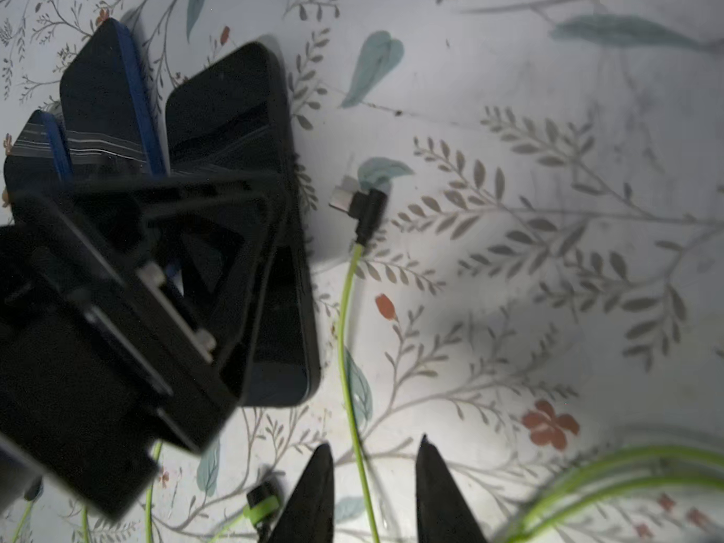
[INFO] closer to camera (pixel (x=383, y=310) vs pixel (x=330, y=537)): pixel (x=330, y=537)
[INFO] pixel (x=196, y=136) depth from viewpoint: 17.3cm
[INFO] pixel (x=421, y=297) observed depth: 12.8cm
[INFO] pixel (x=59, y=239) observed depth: 7.7cm
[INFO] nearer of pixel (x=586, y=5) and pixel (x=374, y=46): pixel (x=586, y=5)
